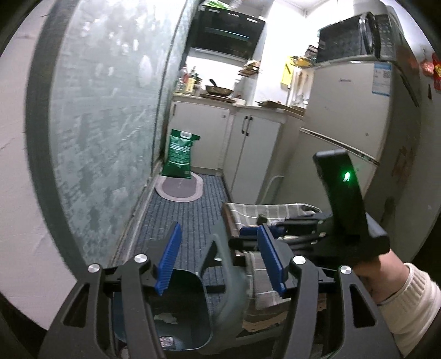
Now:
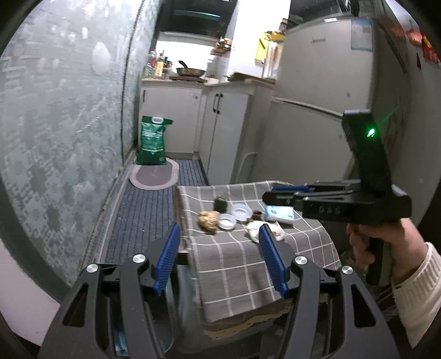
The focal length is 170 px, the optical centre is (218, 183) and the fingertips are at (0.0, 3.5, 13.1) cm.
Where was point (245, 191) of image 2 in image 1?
[280, 210]
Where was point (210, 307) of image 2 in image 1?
[260, 297]
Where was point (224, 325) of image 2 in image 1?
[263, 317]
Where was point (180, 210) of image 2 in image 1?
[231, 223]
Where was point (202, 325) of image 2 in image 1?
[246, 316]
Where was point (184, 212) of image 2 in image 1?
[236, 224]
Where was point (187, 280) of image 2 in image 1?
[239, 278]
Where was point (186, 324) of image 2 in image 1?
[224, 319]
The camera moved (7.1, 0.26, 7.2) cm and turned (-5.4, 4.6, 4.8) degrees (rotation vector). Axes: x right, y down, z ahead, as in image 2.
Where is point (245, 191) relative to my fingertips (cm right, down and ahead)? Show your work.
Match in image 1: (280, 210)
Lens distortion: too large to triangulate
Depth by eye ~ 36.8 cm
Right of the camera = (x - centre x) * depth / focal length = (245 - 218) * 36.8 / 170 = 5.8 cm
Down from the camera = (y - centre y) * depth / focal length = (191 - 183) * 36.8 / 170 = 1.7 cm
From the fingertips = (right, down, depth) - fingertips = (5.8, 1.7, 36.8) - (0.0, 3.5, 13.1) = (5.8, -1.8, 23.7) cm
Between the fingers? no
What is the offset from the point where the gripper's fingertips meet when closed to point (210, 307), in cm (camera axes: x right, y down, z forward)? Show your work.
Match in image 1: (260, 297)
Lens distortion: too large to triangulate
Depth by eye ~ 16.5 cm
Right of the camera ~ -1.0 cm
Down from the camera ~ 15.0 cm
From the fingertips = (right, down, depth) - fingertips = (-1.0, 15.0, 16.5) - (0.0, 3.5, 13.1) = (-1.0, 11.5, 3.4) cm
Between the fingers? no
